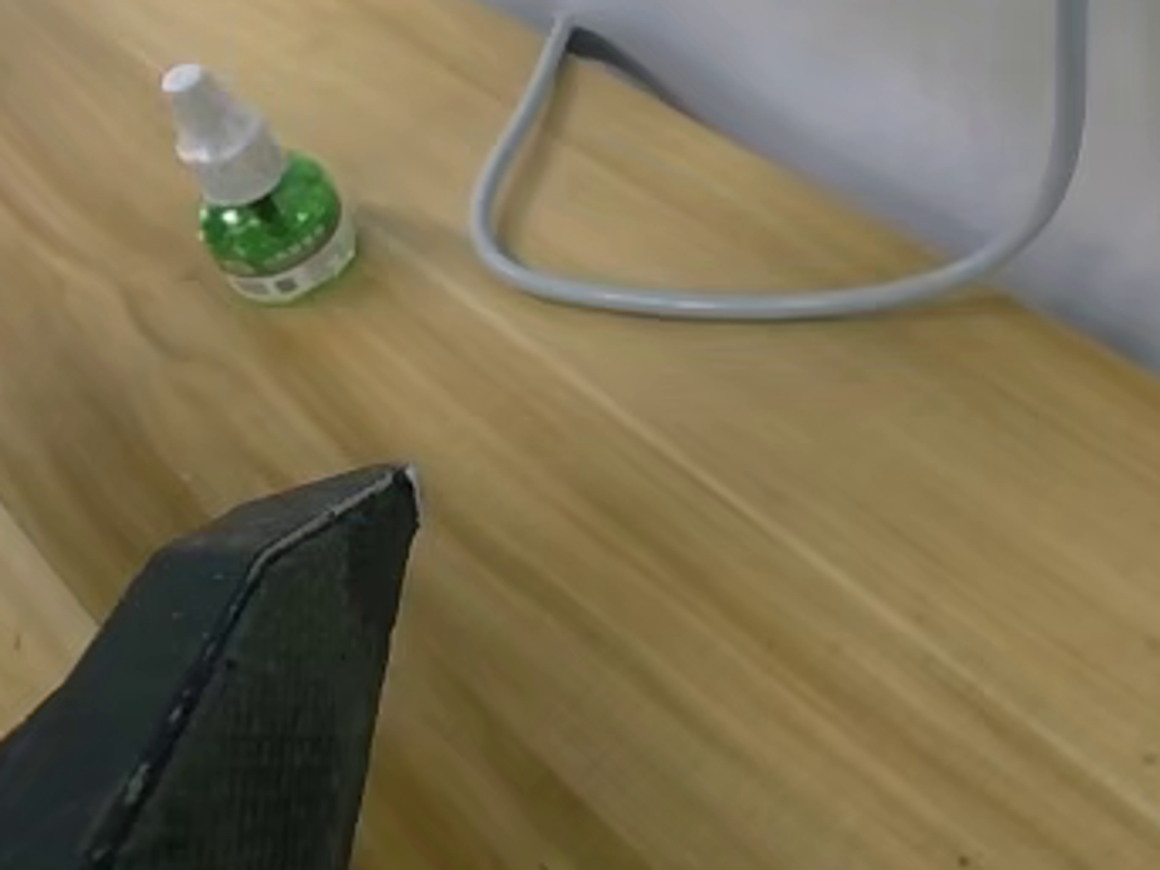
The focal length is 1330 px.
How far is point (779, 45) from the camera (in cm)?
46.7
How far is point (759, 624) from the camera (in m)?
0.33
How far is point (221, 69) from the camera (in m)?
0.53
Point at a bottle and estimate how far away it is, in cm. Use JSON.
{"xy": [275, 225], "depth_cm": 42.4}
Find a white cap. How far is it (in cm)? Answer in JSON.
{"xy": [221, 140], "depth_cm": 40.5}
